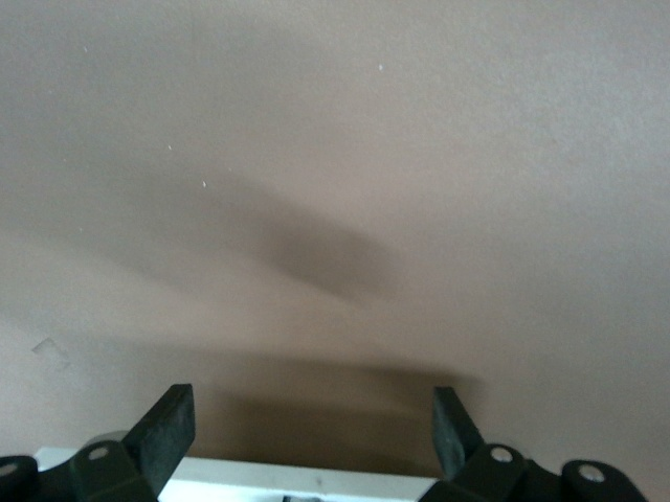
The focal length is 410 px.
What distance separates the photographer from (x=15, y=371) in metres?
0.29

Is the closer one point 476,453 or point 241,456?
point 476,453

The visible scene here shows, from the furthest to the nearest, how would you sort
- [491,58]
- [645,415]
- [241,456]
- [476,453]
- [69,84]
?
[241,456], [645,415], [69,84], [491,58], [476,453]

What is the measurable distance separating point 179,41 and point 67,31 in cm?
5.6

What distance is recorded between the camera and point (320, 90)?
0.644ft

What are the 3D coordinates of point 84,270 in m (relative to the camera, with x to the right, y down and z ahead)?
(-0.157, 0.009, 0.249)

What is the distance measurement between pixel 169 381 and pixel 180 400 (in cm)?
16.0

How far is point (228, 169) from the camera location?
21.6cm

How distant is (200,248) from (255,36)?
117mm

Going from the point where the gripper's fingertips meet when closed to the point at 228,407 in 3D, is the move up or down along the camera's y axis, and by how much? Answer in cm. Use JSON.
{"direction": "down", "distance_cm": 4.4}

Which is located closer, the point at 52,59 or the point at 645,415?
the point at 52,59

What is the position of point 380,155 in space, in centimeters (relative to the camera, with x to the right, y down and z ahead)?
(2.1, -5.1, 20.6)

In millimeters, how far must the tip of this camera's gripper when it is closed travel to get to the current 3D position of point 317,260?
90

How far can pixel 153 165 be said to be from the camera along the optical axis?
8.61 inches

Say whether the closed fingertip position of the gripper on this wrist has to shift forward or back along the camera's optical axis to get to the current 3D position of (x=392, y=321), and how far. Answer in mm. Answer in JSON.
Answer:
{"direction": "forward", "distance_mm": 80}

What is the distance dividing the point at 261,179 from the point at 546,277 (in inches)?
6.52

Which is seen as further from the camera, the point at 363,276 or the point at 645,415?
the point at 645,415

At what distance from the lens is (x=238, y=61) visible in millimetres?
195

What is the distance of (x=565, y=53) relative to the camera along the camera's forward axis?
0.18 metres

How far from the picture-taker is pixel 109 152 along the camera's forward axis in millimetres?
218

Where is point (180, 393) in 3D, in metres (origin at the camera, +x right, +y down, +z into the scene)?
(-0.054, 0.048, 0.139)

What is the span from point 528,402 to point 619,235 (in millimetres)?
118

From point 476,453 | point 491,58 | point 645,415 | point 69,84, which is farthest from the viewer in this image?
point 645,415

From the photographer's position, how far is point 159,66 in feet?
0.65

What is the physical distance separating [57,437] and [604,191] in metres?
0.41

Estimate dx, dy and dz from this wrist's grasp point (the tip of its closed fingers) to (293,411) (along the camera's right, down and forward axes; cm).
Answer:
(-2.1, 4.6, 11.5)

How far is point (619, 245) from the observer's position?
0.21 metres
